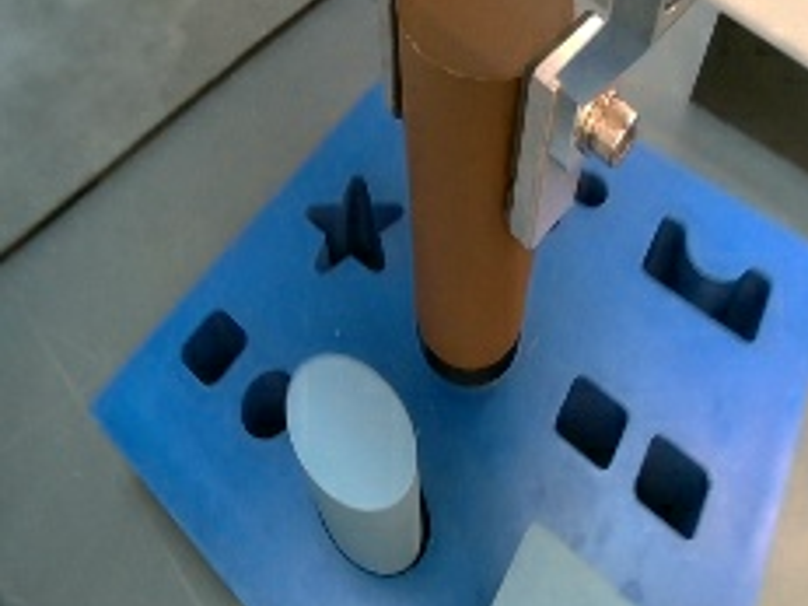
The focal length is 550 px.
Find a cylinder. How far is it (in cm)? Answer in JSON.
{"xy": [473, 15], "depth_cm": 12.6}
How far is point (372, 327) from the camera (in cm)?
22.9
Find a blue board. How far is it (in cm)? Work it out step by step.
Location: (673, 331)
Edge pixels: (147, 340), (780, 492)
Size in pixels = √((780 − 147)² + (492 − 340)²) = 651 px
Actual size ≈ 25.0 cm
Distance = focal length × actual size / size in pixels = 550 × 25.0 / 651 = 21.1 cm
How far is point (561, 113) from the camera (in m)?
0.116
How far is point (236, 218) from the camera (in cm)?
32.2
